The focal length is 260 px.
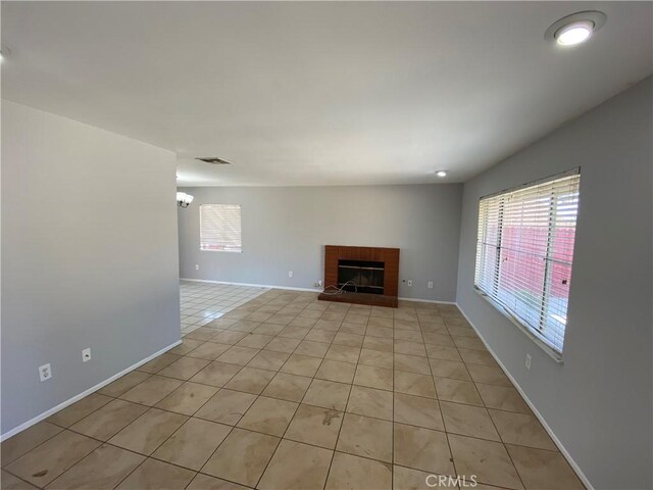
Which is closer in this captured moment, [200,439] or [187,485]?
[187,485]

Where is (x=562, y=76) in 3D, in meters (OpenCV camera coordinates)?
(1.17, -0.84, 1.31)

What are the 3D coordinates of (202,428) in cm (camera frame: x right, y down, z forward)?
(-91, 134, 194)

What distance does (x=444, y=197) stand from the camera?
4.89 m

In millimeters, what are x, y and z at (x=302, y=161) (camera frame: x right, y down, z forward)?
(-301, -1042, 3307)

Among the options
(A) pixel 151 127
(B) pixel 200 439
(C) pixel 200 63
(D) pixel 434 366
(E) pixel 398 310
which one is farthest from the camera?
(E) pixel 398 310

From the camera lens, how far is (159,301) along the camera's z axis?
293cm

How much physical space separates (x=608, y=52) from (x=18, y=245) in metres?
3.47

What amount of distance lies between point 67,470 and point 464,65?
10.3 ft

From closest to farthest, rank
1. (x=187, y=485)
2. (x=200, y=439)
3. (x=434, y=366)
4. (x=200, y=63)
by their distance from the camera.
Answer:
(x=200, y=63), (x=187, y=485), (x=200, y=439), (x=434, y=366)

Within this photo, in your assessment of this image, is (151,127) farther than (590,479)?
Yes

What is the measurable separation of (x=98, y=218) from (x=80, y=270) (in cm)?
45

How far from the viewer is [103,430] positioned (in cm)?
190

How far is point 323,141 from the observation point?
2445 mm

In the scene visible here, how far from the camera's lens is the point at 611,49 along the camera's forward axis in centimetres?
110

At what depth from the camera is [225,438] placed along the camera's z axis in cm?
185

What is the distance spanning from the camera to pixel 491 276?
3393mm

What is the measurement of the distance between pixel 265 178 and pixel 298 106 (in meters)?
3.05

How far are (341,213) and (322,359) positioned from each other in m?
3.17

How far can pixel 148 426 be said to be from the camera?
6.38 ft

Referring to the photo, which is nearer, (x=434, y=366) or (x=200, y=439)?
(x=200, y=439)

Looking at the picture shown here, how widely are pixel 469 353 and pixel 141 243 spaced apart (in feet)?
12.6

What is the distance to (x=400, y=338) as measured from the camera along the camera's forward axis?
11.6 feet
